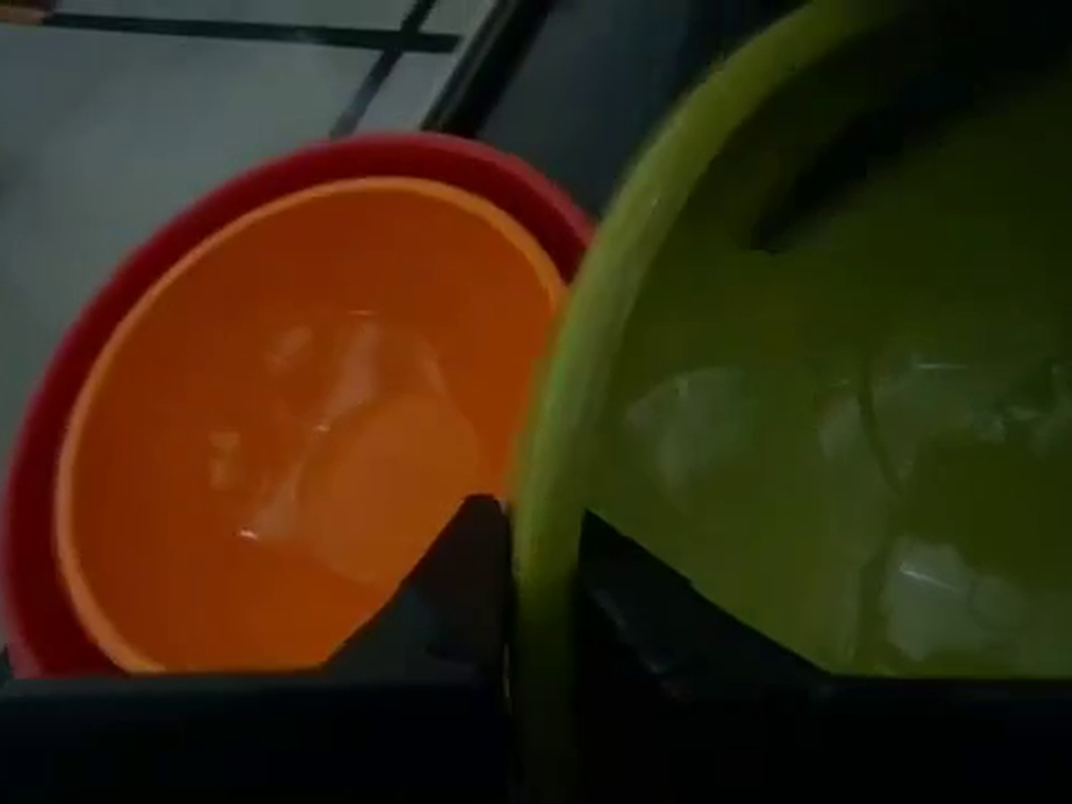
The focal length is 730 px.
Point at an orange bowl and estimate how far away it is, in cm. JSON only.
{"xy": [298, 414], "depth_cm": 33.3}
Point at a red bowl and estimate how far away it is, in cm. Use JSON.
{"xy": [50, 646], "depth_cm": 25.8}
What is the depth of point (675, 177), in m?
0.092
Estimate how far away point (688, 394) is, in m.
0.123
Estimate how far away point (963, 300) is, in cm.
13.6
